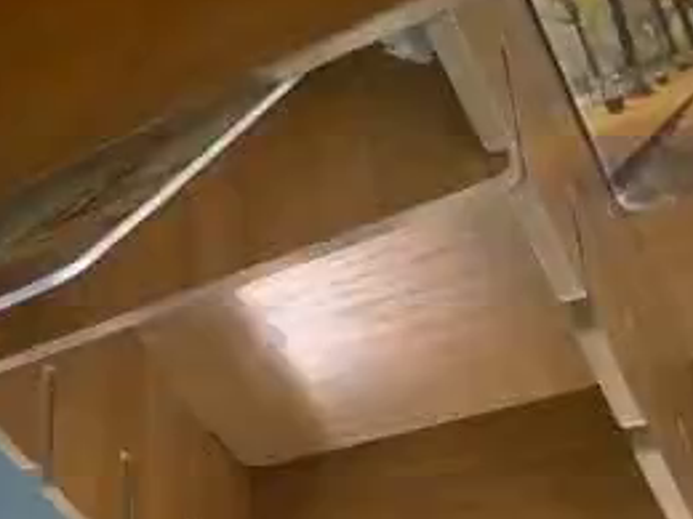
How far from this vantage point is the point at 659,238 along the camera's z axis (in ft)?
0.69

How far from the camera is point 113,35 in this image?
0.16m

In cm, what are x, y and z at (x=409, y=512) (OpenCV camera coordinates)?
(1.2, 5.2, 24.0)

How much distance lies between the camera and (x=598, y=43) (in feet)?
0.61

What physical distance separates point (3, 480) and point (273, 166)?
3.703 feet

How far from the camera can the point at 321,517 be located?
0.815 feet

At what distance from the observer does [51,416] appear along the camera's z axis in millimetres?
203

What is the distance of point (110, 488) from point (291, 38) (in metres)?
0.10

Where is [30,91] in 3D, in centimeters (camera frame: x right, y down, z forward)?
(-4.5, -2.4, 16.3)

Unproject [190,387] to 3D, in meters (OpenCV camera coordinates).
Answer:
(-0.033, 0.027, 0.244)

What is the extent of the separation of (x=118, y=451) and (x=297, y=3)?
10.7cm

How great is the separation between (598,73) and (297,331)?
76 mm

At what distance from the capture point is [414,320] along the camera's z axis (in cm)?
22.8

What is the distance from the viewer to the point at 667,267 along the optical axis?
21.5cm

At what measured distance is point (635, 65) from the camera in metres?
0.19

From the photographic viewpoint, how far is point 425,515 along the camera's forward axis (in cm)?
23.8
